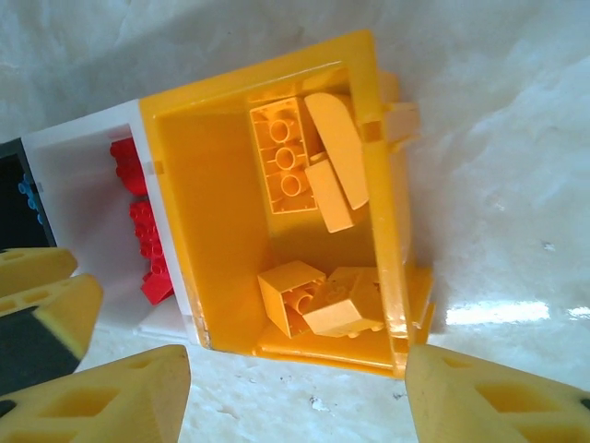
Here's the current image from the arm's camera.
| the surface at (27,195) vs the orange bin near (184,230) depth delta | 5.0in. |
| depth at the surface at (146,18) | 10.2in. |
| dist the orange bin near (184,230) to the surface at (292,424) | 8.5in. |
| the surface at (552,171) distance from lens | 6.8in. |
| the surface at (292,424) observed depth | 12.3in. |
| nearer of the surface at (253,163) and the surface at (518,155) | The surface at (518,155). |
